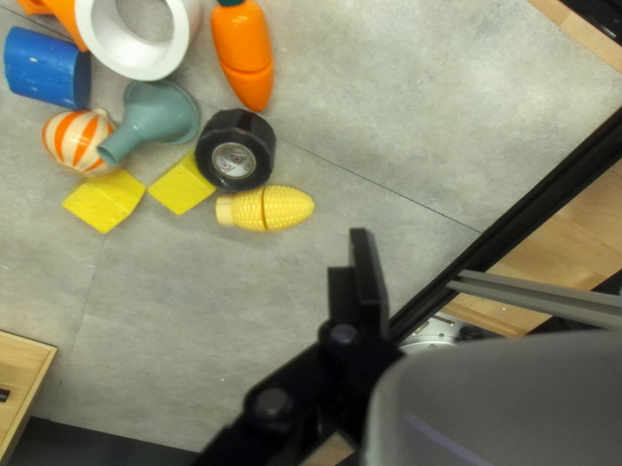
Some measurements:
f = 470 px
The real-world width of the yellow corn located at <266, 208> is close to 0.04 meters.
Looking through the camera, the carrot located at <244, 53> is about 0.28 meters away.
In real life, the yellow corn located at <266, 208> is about 0.08 meters long.
